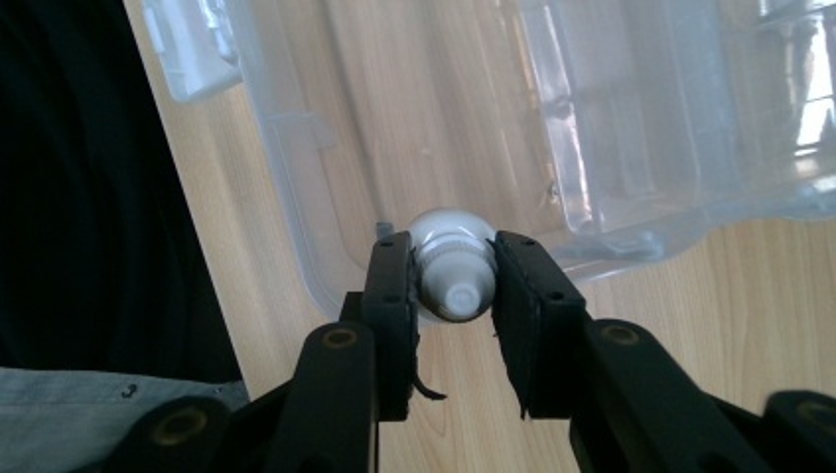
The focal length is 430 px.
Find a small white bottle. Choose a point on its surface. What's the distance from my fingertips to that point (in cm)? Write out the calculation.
Where the fingertips would meet: pixel (451, 261), depth ≈ 11.2 cm
Small white bottle: pixel (450, 231), depth ≈ 10.9 cm
Ahead = object depth - fingertip depth = 10.9 - 11.2 = -0.3 cm
Right of the fingertips ≈ 0.0 cm
Down from the fingertips ≈ -0.8 cm
Straight-line distance = √(ahead² + right² + down²) = √((-0.3)² + 0.0² + (-0.8)²) = 0.9 cm
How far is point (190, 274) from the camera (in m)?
0.316
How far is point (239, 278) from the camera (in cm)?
27.8
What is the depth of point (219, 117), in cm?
26.8
